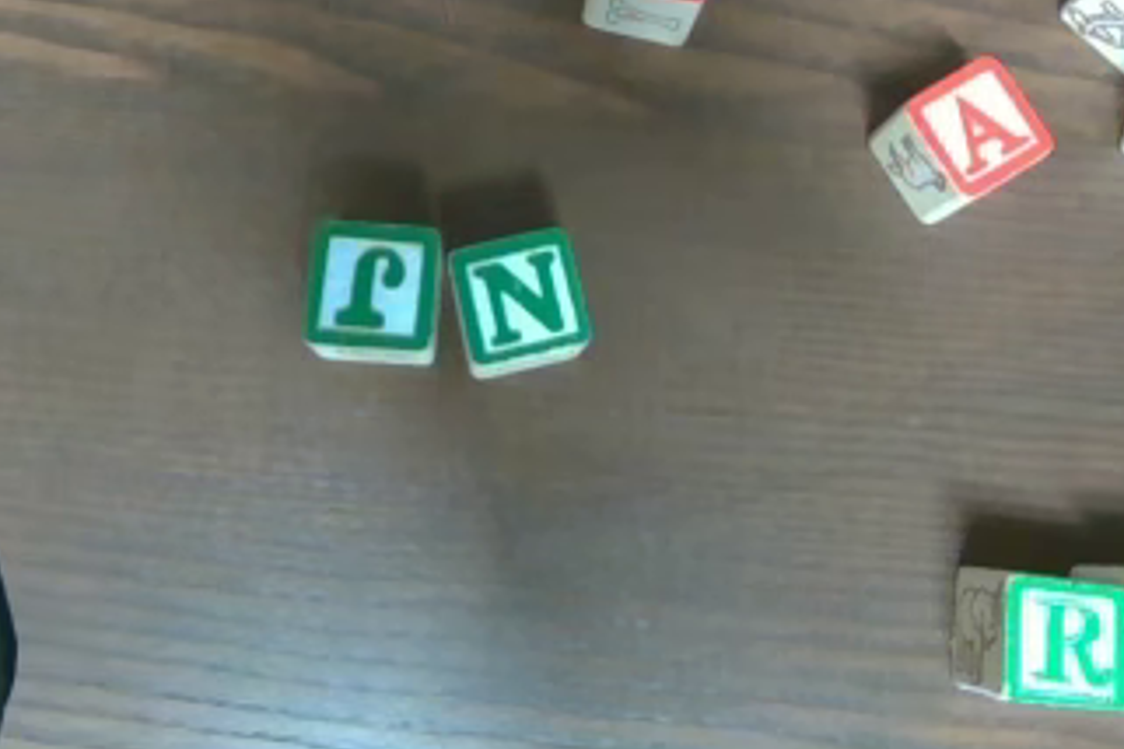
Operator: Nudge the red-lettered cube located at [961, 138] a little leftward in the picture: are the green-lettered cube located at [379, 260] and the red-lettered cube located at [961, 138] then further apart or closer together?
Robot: closer together
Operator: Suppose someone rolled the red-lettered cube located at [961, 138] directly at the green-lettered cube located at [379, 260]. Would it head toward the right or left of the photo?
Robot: left
